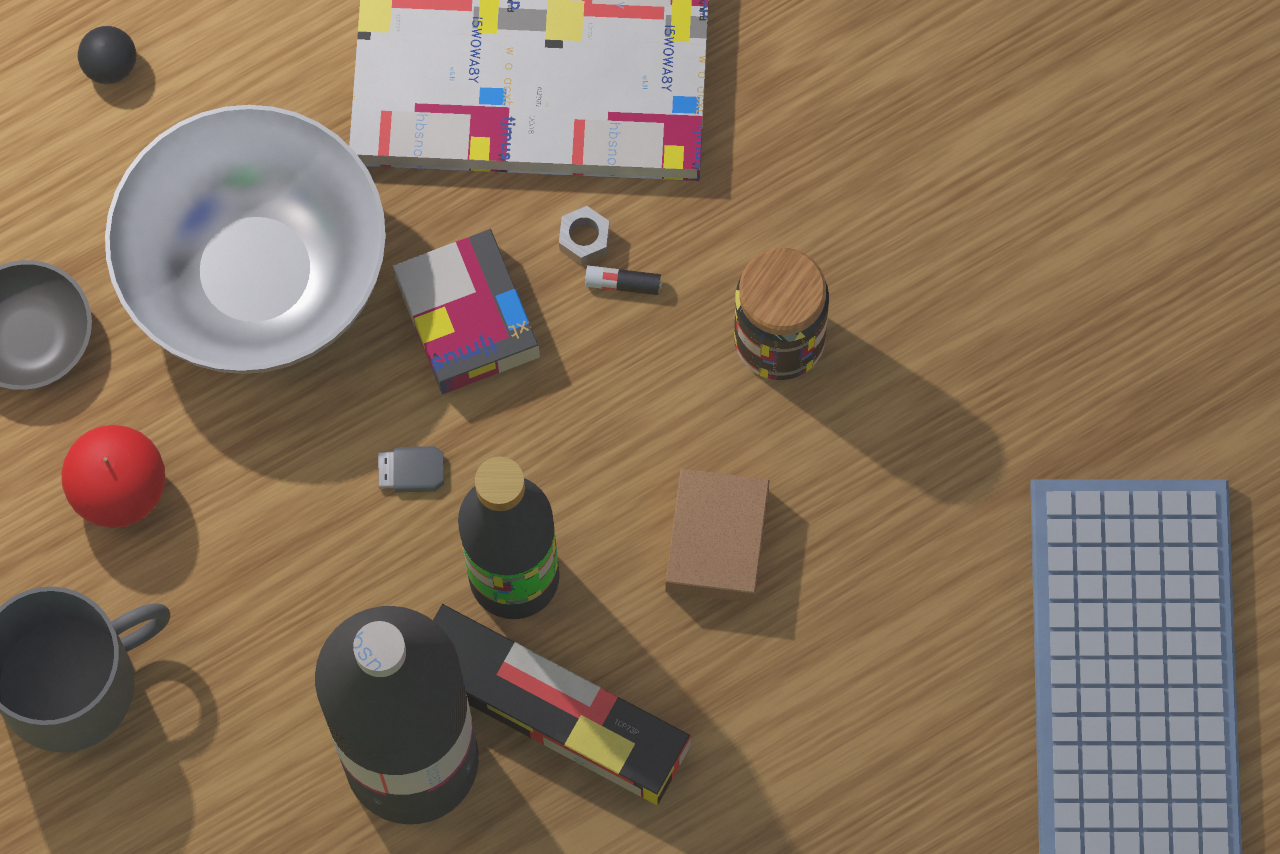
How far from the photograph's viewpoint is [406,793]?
277.3cm

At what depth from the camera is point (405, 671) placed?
2.605 m

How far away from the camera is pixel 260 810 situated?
2.871 metres

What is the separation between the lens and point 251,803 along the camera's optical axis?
287.3 centimetres

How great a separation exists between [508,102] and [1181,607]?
56.5cm

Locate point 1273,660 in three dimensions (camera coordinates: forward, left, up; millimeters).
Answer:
(2892, -415, -153)

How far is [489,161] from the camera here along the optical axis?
2978 millimetres

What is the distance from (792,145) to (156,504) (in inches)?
19.50

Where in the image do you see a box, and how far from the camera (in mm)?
[564,709], 2851 mm

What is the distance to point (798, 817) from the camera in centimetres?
286.6

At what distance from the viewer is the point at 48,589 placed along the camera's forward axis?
2.830 metres

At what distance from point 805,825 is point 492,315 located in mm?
398

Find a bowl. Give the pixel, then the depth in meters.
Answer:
[40, 324], 2.963 meters

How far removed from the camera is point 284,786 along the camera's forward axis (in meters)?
2.876

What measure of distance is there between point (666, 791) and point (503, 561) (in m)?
0.211

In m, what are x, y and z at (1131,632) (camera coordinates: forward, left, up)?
(2.881, -0.321, -0.134)
